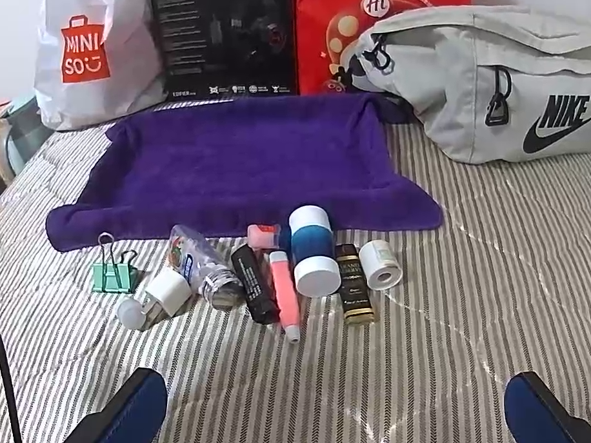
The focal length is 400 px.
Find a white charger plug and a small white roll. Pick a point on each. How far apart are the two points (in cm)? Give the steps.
White charger plug: pixel (168, 294), depth ≈ 29.5 cm
Small white roll: pixel (382, 265), depth ≈ 30.8 cm
Difference in the image plane ≈ 17.1 cm
Depth difference = 30.8 - 29.5 = 1.3 cm
Distance = √(difference in the image plane² + depth difference²) = √(17.1² + 1.3²) = 17.1 cm
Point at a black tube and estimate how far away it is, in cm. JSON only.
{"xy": [256, 294], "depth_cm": 30.7}
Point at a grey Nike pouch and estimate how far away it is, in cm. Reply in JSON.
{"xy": [497, 78], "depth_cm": 36.5}
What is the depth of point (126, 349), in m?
0.28
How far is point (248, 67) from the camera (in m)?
0.52
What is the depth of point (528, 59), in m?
0.38
